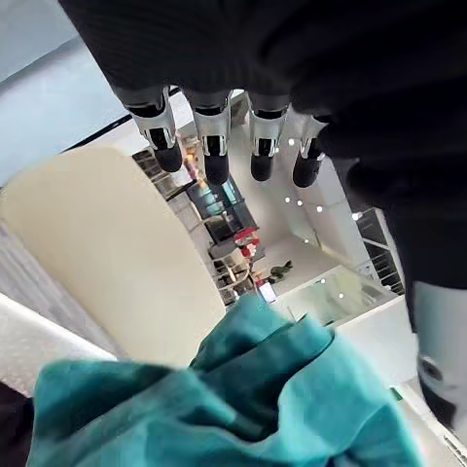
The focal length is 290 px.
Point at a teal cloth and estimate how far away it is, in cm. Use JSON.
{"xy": [301, 417], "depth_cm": 8.6}
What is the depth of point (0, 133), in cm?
47.5
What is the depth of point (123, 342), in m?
0.430
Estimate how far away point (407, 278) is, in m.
0.066
